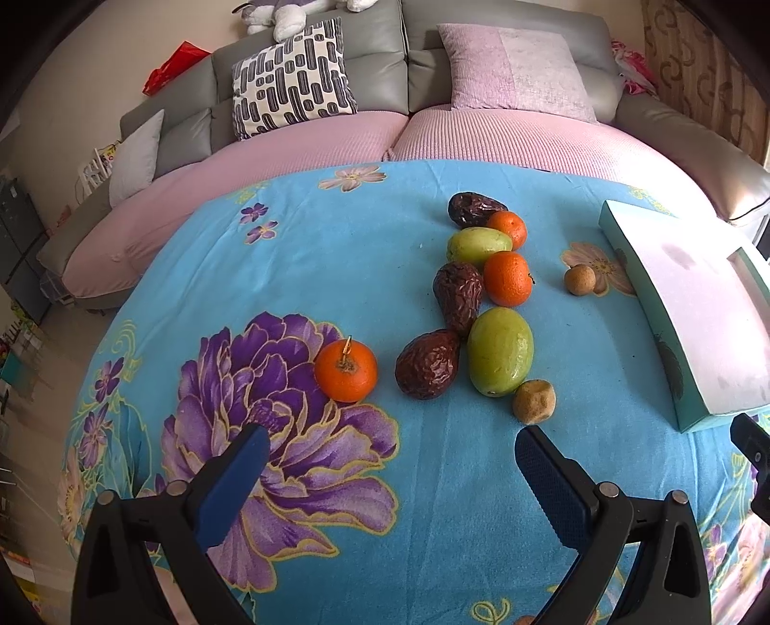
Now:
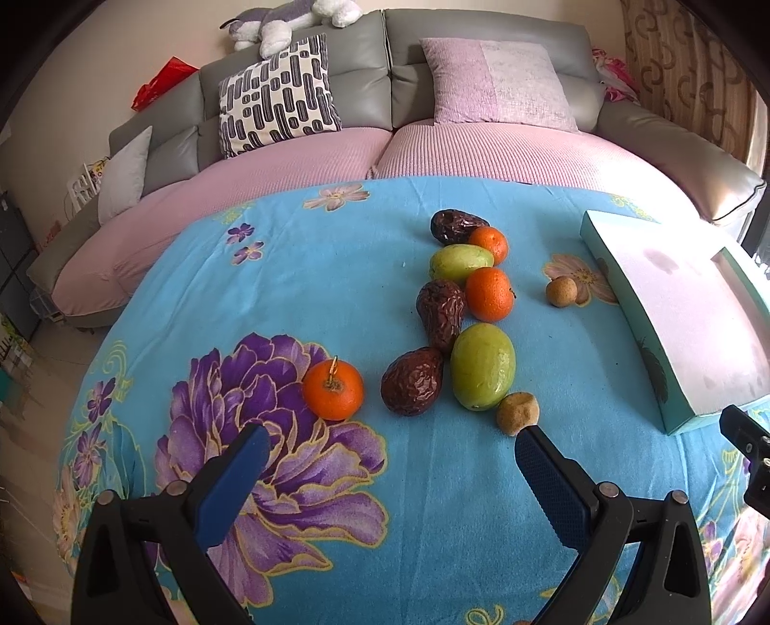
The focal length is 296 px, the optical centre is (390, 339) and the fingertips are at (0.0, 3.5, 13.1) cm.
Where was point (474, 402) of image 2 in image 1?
[491, 387]
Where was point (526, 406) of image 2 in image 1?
[543, 393]
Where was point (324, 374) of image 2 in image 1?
[337, 354]
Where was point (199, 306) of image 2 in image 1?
[212, 284]
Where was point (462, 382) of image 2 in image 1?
[479, 367]
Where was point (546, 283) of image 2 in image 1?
[564, 271]
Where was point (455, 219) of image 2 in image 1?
[474, 202]
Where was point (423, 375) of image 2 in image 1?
[439, 357]
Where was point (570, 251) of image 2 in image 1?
[588, 240]
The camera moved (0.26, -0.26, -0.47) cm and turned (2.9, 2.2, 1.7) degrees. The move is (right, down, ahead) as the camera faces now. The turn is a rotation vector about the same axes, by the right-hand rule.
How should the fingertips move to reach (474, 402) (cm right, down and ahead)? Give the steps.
Same point in image 1: (491, 387)
Lens distortion: small
With the camera's turn undone = (491, 387) rotated by (-2.9, -2.2, -1.7) degrees = (481, 399)
Parallax in x = 481 - 474 = 7 px, too small to triangulate
Depth by eye ~ 15.3 cm
Right of the camera ~ 4.6 cm
Down from the camera ~ 3.4 cm
From the fingertips = (right, down, depth) - fingertips = (4.6, 3.4, 15.3) - (0.0, 3.5, 13.1) = (4.6, -0.1, 2.2) cm
If I closed now, would that point be between the fingertips? no
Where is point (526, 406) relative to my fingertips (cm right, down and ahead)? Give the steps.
Same point in image 1: (543, 393)
Lens distortion: too large to triangulate
Depth by eye ~ 14.5 cm
Right of the camera ~ 7.3 cm
Down from the camera ~ 3.6 cm
From the fingertips = (right, down, depth) - fingertips = (7.3, 3.6, 14.5) - (0.0, 3.5, 13.1) = (7.3, 0.1, 1.4) cm
If I closed now, would that point be between the fingertips? no
